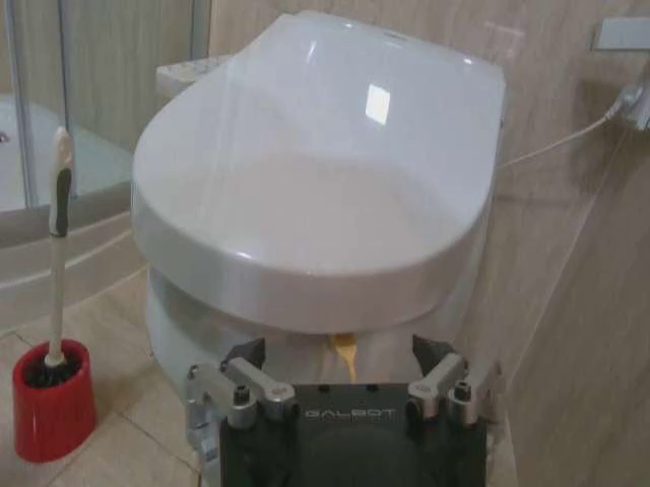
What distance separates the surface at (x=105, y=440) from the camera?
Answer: 0.528 m
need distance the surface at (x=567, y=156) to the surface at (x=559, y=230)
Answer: 0.121 m
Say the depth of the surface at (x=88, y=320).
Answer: 0.688 m
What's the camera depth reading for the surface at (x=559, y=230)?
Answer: 0.731 m
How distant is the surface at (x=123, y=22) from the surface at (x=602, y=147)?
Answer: 1.120 m
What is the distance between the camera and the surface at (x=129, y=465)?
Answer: 0.513 m
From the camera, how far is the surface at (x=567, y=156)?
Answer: 0.701 m
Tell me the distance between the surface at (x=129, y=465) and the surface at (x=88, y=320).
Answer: 0.295 m
